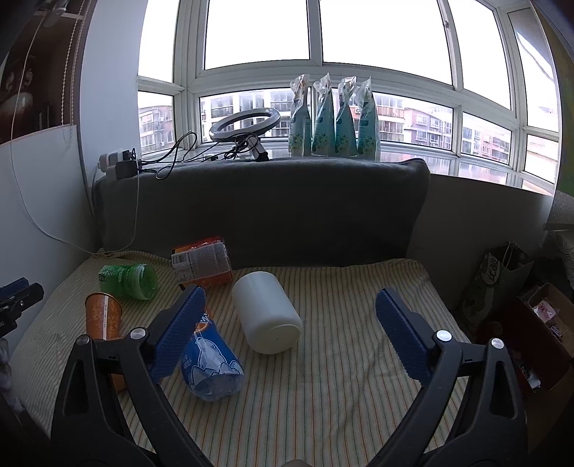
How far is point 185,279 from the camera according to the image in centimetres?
32.7

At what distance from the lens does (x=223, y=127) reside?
0.720 meters

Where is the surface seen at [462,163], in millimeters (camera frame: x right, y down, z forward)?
(1072, -391, 1004)

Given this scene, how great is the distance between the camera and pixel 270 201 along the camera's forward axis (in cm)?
42.2

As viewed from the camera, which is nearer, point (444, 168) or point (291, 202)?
point (291, 202)

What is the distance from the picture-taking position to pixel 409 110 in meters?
1.006

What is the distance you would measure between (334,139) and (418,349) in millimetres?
570

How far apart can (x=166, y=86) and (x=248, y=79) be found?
0.426m

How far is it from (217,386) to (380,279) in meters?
0.310

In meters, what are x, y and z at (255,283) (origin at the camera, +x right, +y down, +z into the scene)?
(-0.043, 0.074, 0.280)

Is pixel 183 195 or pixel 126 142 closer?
pixel 183 195

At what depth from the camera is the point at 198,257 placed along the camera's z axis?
0.336 m

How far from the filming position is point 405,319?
0.077 meters

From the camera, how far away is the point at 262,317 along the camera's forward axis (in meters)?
0.232

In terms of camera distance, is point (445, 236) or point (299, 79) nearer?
point (445, 236)

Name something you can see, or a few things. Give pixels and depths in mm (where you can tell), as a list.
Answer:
- orange cup (104, 316)
- white cup (267, 313): 235 mm

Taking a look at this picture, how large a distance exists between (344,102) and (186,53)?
1032 millimetres

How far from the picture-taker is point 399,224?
427 millimetres
